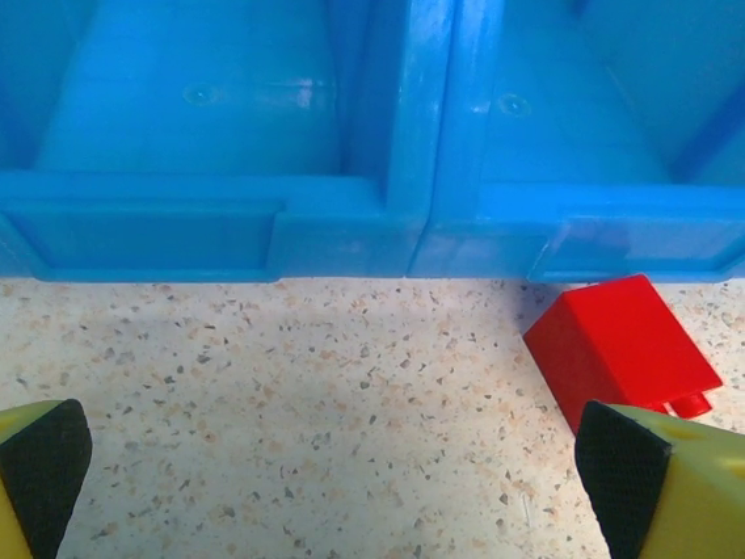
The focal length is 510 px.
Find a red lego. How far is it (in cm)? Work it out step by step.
Pixel: (621, 347)
Edges: (553, 395), (682, 327)
Size in pixels = √((682 − 553)² + (395 − 327)²) = 146 px
True size ≈ 4.3 cm
Distance from the camera = focal length × true size / size in pixels = 510 × 4.3 / 146 = 15.0 cm
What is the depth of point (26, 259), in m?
0.142
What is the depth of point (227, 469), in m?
0.148
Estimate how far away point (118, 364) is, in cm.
16.3
